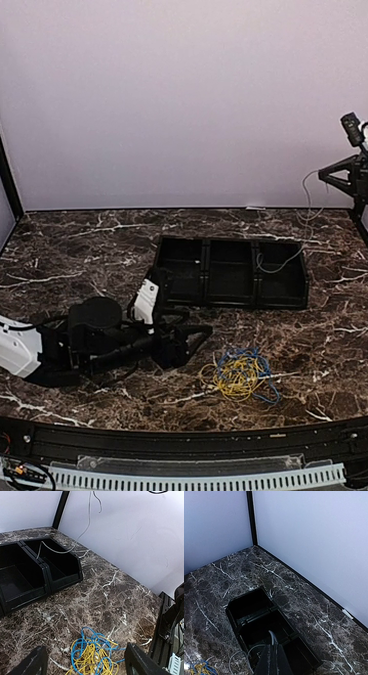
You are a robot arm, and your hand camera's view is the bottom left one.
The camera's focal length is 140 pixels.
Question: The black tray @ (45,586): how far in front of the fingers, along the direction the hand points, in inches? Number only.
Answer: 8.0

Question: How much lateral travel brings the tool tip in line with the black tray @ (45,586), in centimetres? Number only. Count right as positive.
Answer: -8.9

